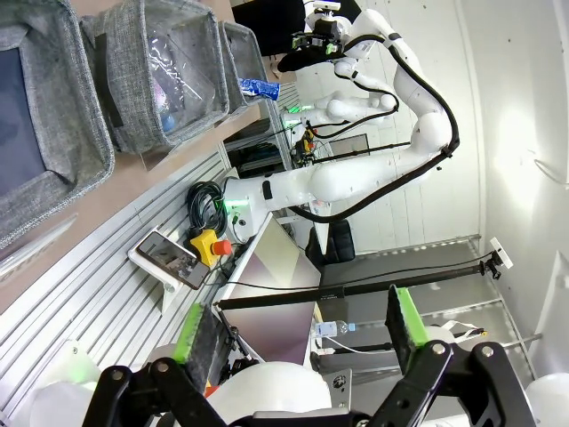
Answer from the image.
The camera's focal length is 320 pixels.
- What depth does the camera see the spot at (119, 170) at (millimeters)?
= 413
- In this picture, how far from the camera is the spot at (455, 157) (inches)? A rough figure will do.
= 133
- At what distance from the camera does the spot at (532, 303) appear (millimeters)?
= 2273
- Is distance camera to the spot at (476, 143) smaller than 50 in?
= No.
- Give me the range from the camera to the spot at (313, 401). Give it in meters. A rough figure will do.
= 0.25
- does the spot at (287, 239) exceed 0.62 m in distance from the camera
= Yes.
